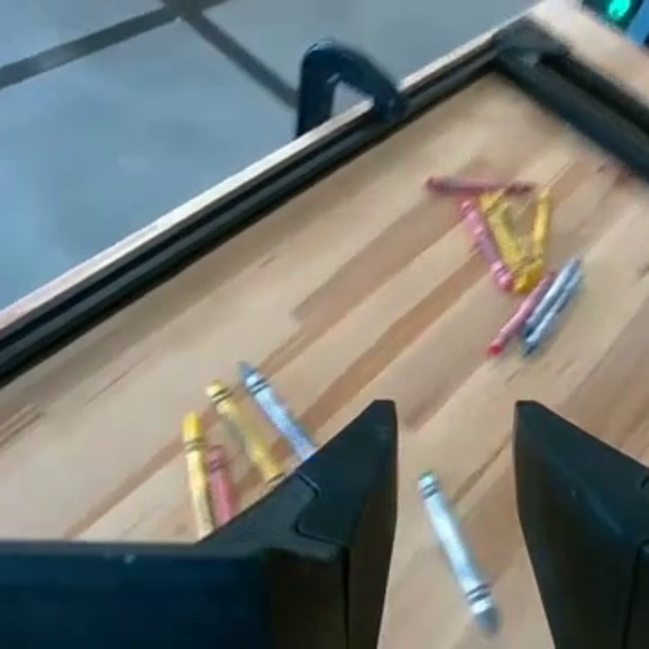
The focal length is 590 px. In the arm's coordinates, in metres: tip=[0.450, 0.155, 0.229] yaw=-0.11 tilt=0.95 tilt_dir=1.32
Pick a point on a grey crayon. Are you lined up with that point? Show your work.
Grey crayon: pixel (282, 417)
Spot straight below the gripper: (345, 614)
Gap right in the image ≈ -0.045 m
Gap up in the image ≈ 0.103 m
Image right, in the arm's axes = (cos(yaw), sin(yaw)) = (cos(-0.11), sin(-0.11)) = (0.994, -0.110)
Image up, in the arm's axes = (-sin(yaw), cos(yaw)) = (0.110, 0.994)
Move = gap right * image right + gap up * image up = -0.045 * (0.994, -0.110) + 0.103 * (0.110, 0.994) = (-0.033, 0.107) m
Goal = tip + move = (0.450, 0.155) + (-0.033, 0.107) = (0.417, 0.262) m
Distance to move = sqrt((-0.033)^2 + 0.107^2) = 0.112 m
Lined up (within 0.02 m)? 0.112 >= 0.02, so no
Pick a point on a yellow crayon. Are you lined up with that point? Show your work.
Yellow crayon: pixel (237, 422)
Spot straight below the gripper: (345, 614)
Gap right in the image ≈ -0.069 m
Gap up in the image ≈ 0.097 m
Image right, in the arm's axes = (cos(yaw), sin(yaw)) = (cos(-0.11), sin(-0.11)) = (0.994, -0.110)
Image up, in the arm's axes = (-sin(yaw), cos(yaw)) = (0.110, 0.994)
Move = gap right * image right + gap up * image up = -0.069 * (0.994, -0.110) + 0.097 * (0.110, 0.994) = (-0.058, 0.104) m
Goal = tip + move = (0.450, 0.155) + (-0.058, 0.104) = (0.392, 0.259) m
Distance to move = sqrt((-0.058)^2 + 0.104^2) = 0.119 m
Lined up (within 0.02 m)? 0.119 >= 0.02, so no
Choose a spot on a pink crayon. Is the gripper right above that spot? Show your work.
Pink crayon: pixel (534, 298)
Spot straight below the gripper: (345, 614)
Gap right in the image ≈ 0.124 m
Gap up in the image ≈ 0.209 m
Image right, in the arm's axes = (cos(yaw), sin(yaw)) = (cos(-0.11), sin(-0.11)) = (0.994, -0.110)
Image up, in the arm's axes = (-sin(yaw), cos(yaw)) = (0.110, 0.994)
Move = gap right * image right + gap up * image up = 0.124 * (0.994, -0.110) + 0.209 * (0.110, 0.994) = (0.146, 0.194) m
Goal = tip + move = (0.450, 0.155) + (0.146, 0.194) = (0.596, 0.349) m
Distance to move = sqrt(0.146^2 + 0.194^2) = 0.243 m
Lined up (within 0.02 m)? 0.243 >= 0.02, so no
